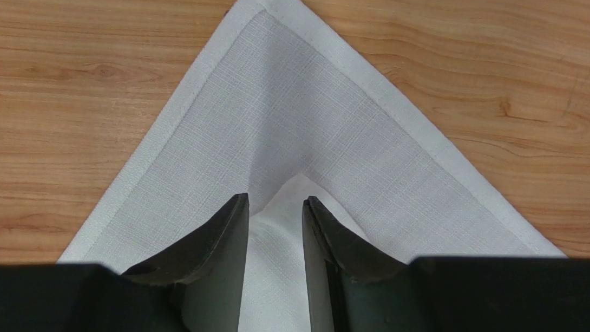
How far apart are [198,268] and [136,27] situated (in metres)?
0.11

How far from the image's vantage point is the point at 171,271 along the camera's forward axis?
2.73 inches

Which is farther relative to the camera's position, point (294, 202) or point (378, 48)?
point (294, 202)

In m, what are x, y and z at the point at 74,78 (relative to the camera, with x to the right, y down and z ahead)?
(-0.092, -0.037, 0.139)

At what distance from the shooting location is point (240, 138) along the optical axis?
0.15m

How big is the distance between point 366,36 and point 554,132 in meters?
0.10

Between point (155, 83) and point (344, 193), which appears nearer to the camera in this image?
point (155, 83)

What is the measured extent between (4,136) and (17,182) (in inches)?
0.87

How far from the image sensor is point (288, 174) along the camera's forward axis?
0.532 feet

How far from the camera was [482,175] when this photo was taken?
0.563 feet

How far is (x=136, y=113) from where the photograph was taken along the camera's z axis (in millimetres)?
146

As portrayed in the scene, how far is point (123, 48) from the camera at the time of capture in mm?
137

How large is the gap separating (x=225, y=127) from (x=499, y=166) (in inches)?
5.14

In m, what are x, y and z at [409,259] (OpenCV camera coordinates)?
(0.059, 0.049, 0.185)

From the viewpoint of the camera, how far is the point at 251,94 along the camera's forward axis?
0.15 m

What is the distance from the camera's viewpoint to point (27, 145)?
0.482 ft

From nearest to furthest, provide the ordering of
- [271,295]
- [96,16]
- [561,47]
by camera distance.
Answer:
[96,16], [561,47], [271,295]

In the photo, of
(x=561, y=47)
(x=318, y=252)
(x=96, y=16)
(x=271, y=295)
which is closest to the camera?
(x=318, y=252)

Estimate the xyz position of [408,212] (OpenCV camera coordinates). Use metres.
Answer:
(0.056, 0.023, 0.175)

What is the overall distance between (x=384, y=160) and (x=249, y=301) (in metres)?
0.10

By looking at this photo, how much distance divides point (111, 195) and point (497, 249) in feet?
0.64

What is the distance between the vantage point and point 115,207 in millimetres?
160
